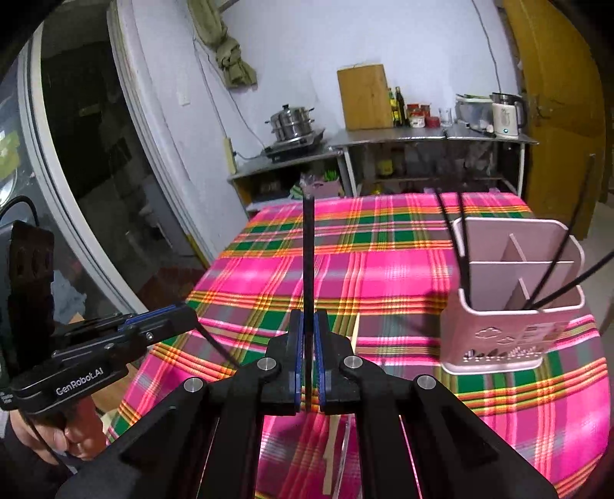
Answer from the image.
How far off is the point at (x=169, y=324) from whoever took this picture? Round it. ~5 in
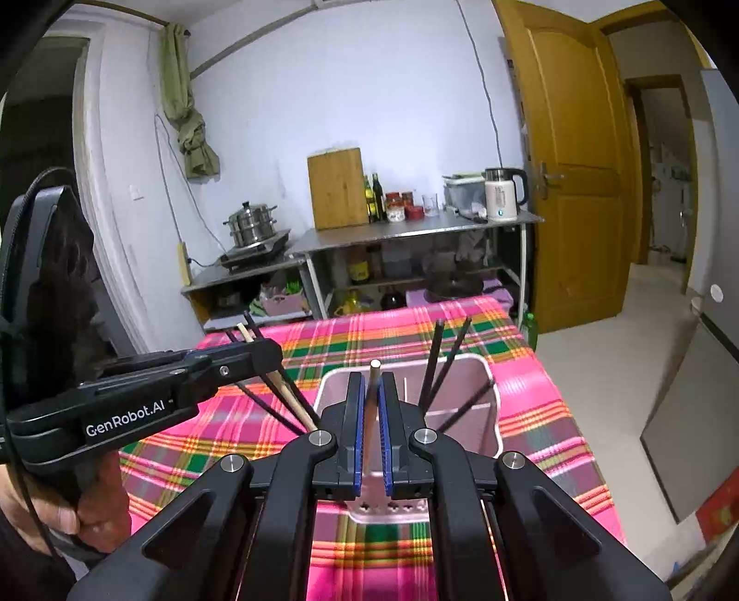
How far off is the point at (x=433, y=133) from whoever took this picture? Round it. ~53 in
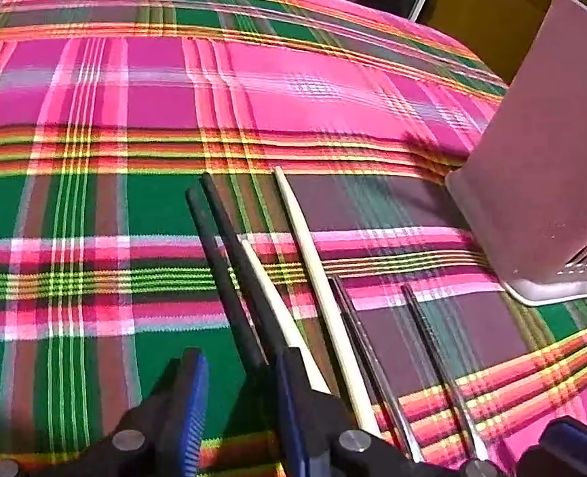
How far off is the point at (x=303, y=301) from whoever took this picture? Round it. ~6 in
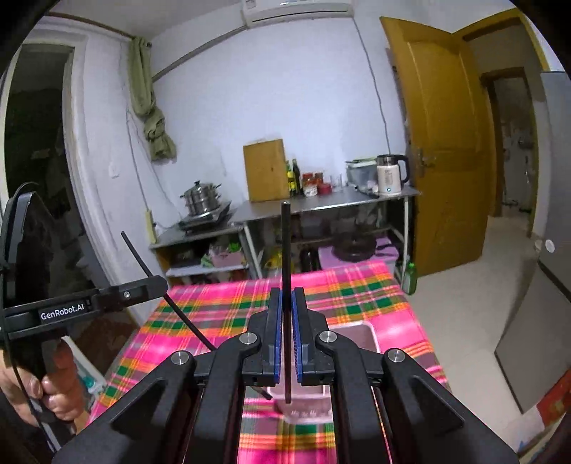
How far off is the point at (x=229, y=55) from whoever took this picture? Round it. ~49 in
